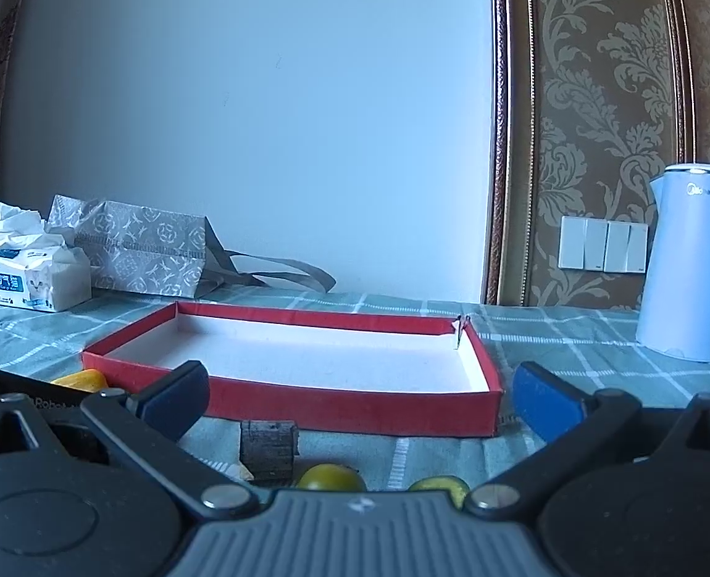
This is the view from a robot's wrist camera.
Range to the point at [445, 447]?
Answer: 28.9 centimetres.
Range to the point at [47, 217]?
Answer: 97.3 centimetres.
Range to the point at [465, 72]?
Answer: 77.1 centimetres.
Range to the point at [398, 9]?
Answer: 76.9 centimetres.
